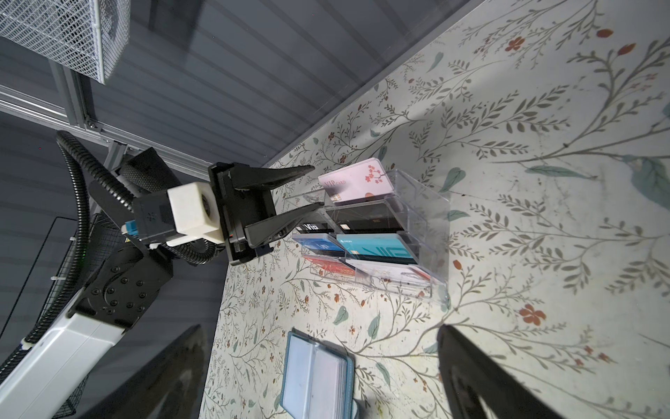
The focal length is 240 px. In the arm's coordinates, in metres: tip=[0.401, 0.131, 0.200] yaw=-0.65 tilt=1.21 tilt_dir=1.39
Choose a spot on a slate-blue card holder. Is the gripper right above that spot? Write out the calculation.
Slate-blue card holder: at (315, 377)
Where the gripper would land: (489, 340)
Error right in the picture: about -0.229 m
Error up in the picture: about -0.037 m
Picture right, in the arm's axes = (cos(yaw), sin(yaw)) = (cos(-0.65), sin(-0.65)) = (0.796, -0.605)
Picture up, in the arm's axes = (-sin(yaw), cos(yaw)) = (0.605, 0.796)
Move = error right * picture right + error up * picture up = -0.229 * (0.796, -0.605) + (-0.037) * (0.605, 0.796) = (-0.205, 0.109) m
Target = tip + move = (0.401, 0.131) + (-0.205, 0.109) = (0.196, 0.240) m
Distance to move = sqrt((-0.205)^2 + 0.109^2) = 0.232 m
Lined up (within 0.02 m)? 0.232 >= 0.02, so no
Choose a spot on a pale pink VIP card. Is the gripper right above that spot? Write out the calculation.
Pale pink VIP card: at (357, 179)
Where the gripper would land: (489, 340)
Error right in the picture: about -0.039 m
Error up in the picture: about 0.130 m
Picture right, in the arm's axes = (cos(yaw), sin(yaw)) = (cos(-0.65), sin(-0.65)) = (0.796, -0.605)
Picture up, in the arm's axes = (-sin(yaw), cos(yaw)) = (0.605, 0.796)
Move = error right * picture right + error up * picture up = -0.039 * (0.796, -0.605) + 0.130 * (0.605, 0.796) = (0.048, 0.127) m
Target = tip + move = (0.401, 0.131) + (0.048, 0.127) = (0.449, 0.258) m
Distance to move = sqrt(0.048^2 + 0.127^2) = 0.136 m
Lined up (within 0.02 m)? 0.136 >= 0.02, so no
